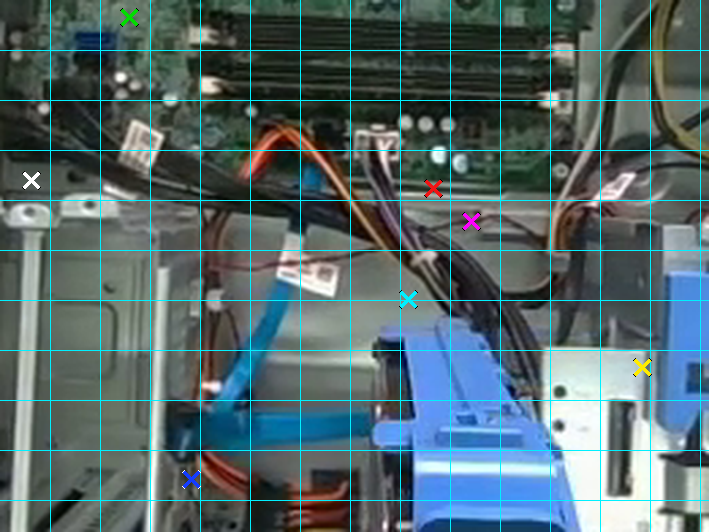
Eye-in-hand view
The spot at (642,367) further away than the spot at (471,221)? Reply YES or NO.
NO

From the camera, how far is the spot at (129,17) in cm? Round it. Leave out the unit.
45

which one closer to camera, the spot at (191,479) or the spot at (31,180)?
spot at (191,479)

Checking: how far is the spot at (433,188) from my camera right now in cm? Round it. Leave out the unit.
46

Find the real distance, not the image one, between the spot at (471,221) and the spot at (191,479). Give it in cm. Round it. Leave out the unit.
15

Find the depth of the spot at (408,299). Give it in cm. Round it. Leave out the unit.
48

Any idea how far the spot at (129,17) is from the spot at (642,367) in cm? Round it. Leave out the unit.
26

